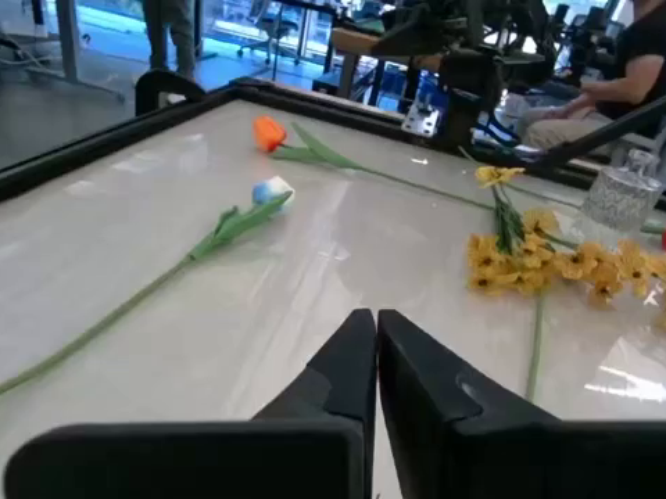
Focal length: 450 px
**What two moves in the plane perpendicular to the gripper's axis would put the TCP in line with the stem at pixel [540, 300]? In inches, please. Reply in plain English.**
In the gripper's own frame, pointing the fingers straight at the stem at pixel [540, 300] calls for a shift of 6.9 in right and 4.8 in down.

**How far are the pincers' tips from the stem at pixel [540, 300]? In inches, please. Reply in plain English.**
The distance separating the stem at pixel [540, 300] from the fingertips is 13.5 in.

